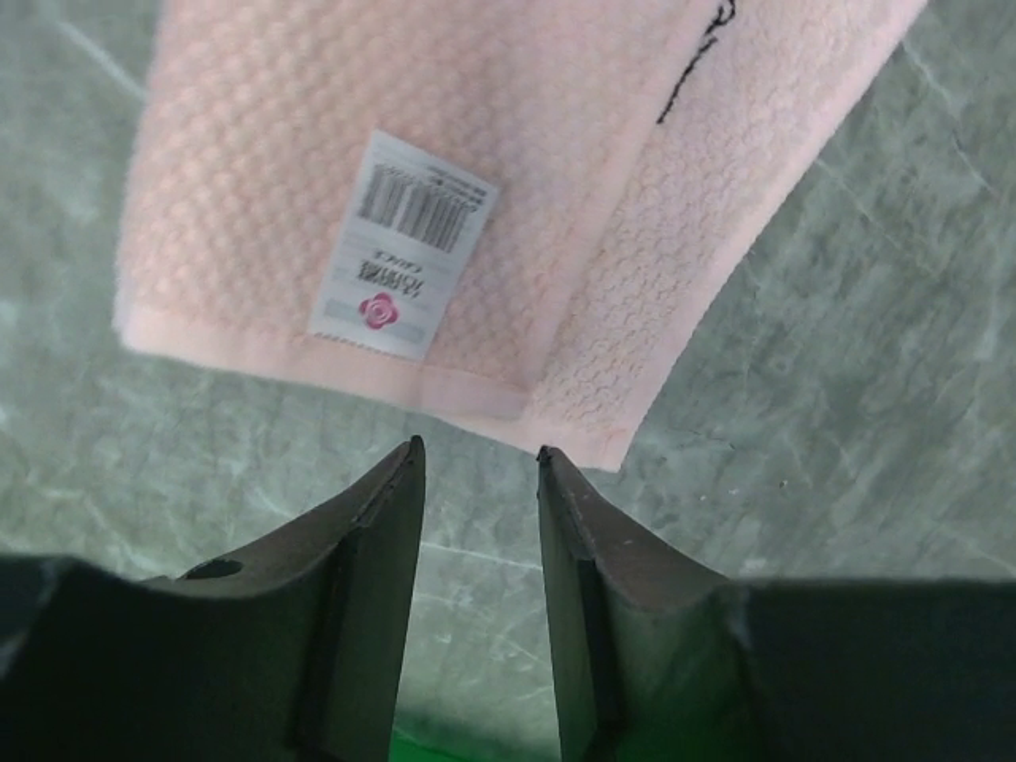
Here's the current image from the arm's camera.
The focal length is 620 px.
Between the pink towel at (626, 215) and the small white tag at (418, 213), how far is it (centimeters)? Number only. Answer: 5.1
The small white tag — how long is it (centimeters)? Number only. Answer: 4.9
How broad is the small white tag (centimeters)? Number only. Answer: 3.1
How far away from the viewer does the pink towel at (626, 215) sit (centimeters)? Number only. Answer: 15.4
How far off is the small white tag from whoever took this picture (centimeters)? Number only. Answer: 14.8
